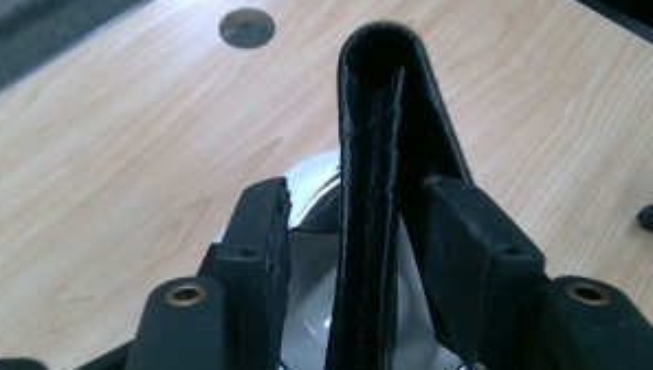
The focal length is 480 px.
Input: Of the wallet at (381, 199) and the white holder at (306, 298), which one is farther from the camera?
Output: The white holder
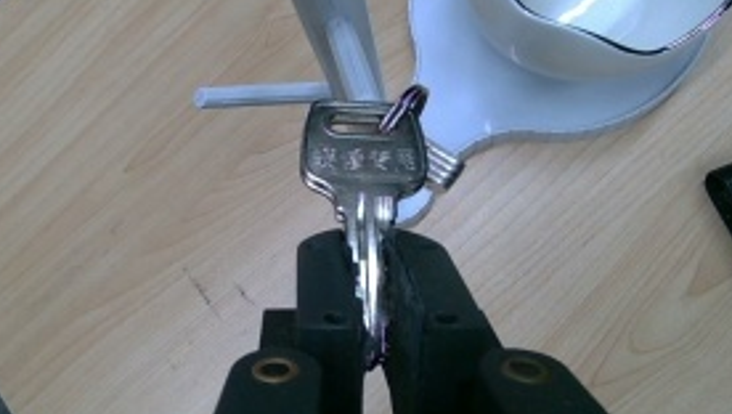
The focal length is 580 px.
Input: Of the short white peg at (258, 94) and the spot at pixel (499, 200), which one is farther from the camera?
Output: The spot at pixel (499, 200)
